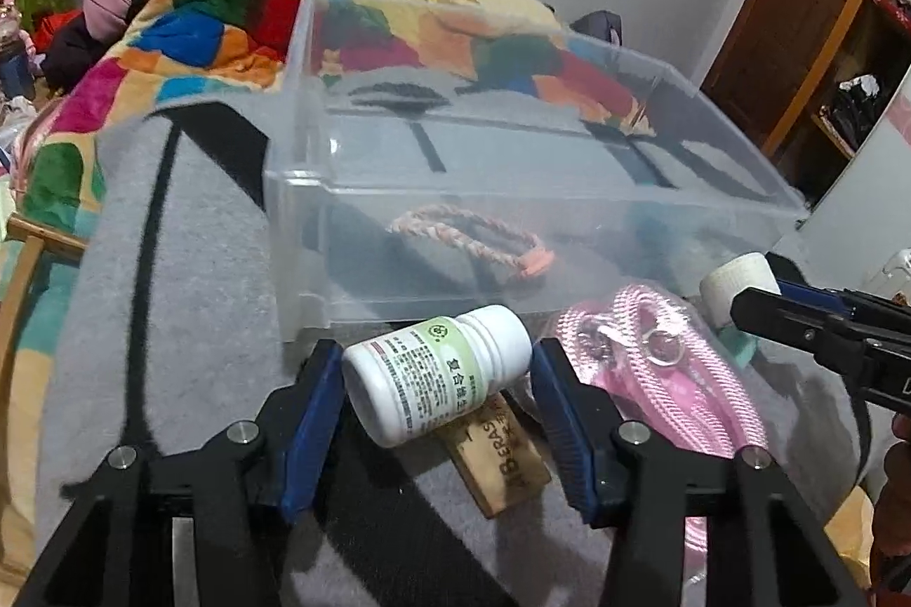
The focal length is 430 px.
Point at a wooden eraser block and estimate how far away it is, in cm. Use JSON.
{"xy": [500, 458], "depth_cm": 12.4}
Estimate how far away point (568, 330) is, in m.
0.148
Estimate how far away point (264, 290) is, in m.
0.156
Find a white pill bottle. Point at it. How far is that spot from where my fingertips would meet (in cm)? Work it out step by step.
Where the fingertips would meet: at (439, 354), depth ≈ 13.1 cm
White pill bottle: at (437, 374), depth ≈ 10.8 cm
Forward = object depth - fingertip depth = 10.8 - 13.1 = -2.3 cm
Right of the fingertips ≈ 0.0 cm
Down from the fingertips ≈ -0.1 cm
Total distance = sqrt(forward^2 + right^2 + down^2) = sqrt((-2.3)^2 + 0.0^2 + (-0.1)^2) = 2.3 cm
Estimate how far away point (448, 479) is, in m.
0.125
